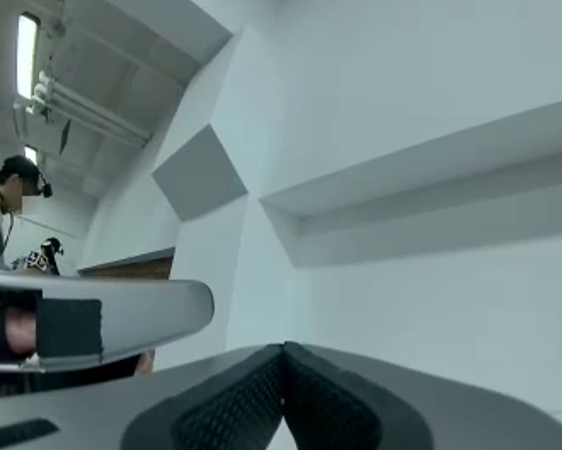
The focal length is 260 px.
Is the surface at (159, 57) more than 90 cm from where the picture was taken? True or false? true
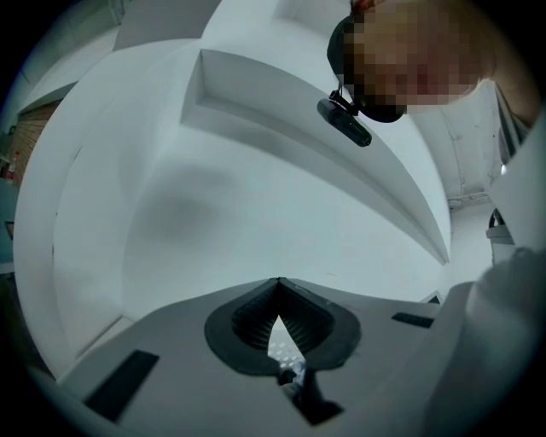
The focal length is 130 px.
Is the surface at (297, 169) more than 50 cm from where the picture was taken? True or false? false
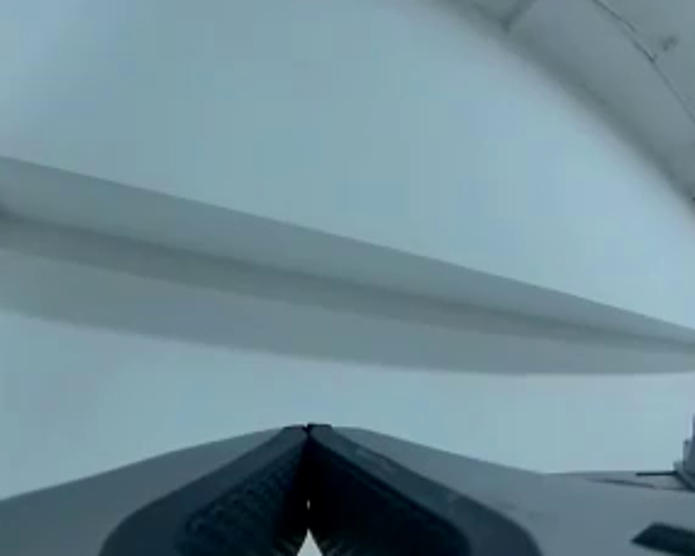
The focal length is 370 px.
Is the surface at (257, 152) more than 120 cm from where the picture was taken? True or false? false
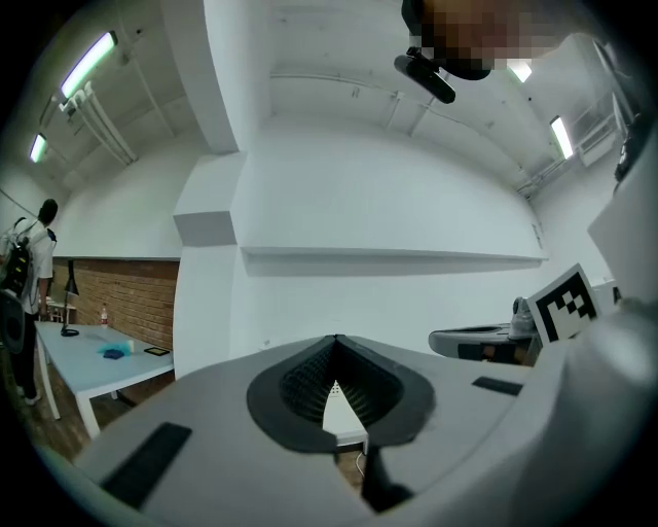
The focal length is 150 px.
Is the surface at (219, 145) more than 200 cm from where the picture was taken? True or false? false
